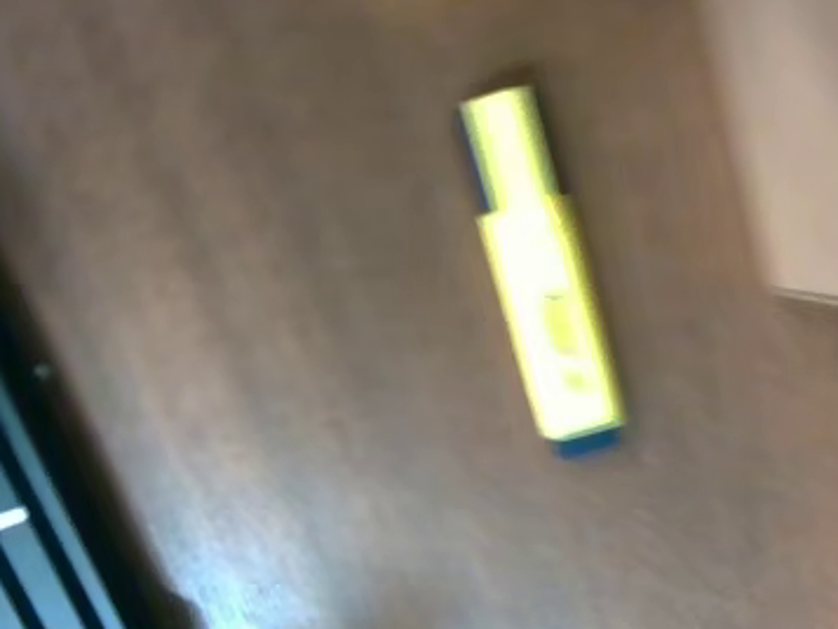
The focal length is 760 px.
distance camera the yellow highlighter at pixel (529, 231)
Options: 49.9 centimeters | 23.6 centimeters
23.6 centimeters
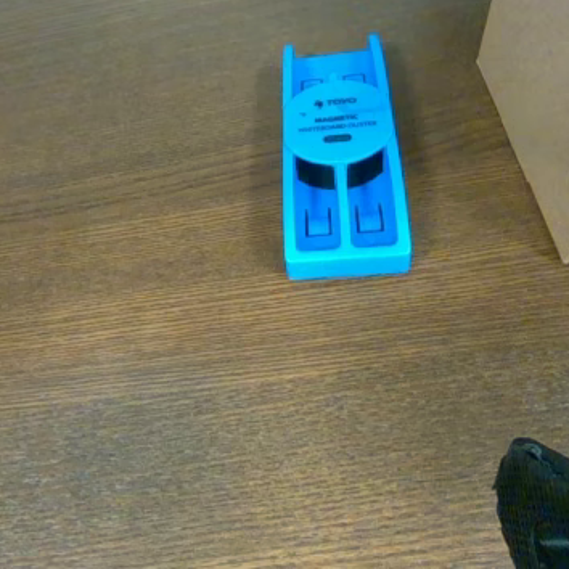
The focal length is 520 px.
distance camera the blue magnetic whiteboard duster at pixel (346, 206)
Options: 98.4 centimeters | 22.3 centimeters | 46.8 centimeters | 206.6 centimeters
22.3 centimeters
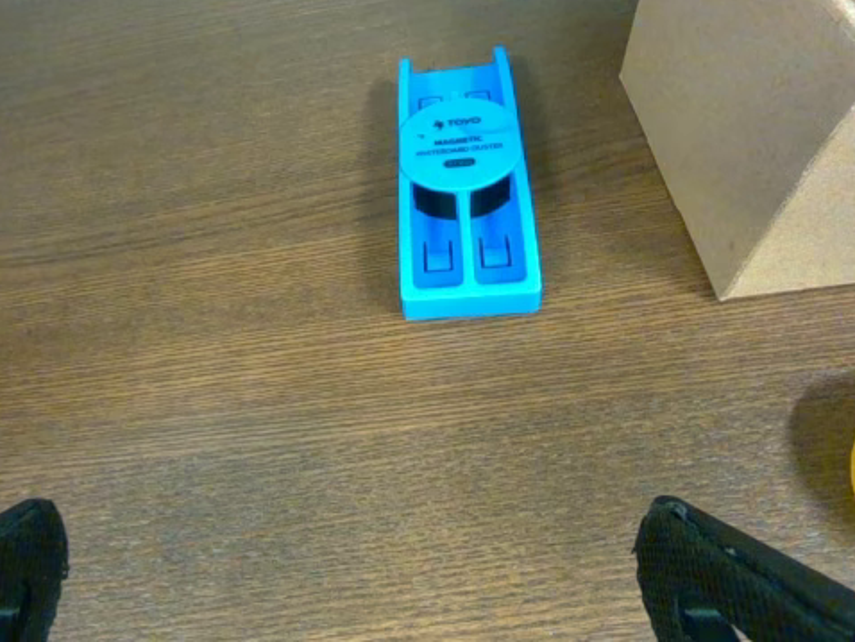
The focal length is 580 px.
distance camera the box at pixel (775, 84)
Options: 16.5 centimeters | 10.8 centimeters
16.5 centimeters
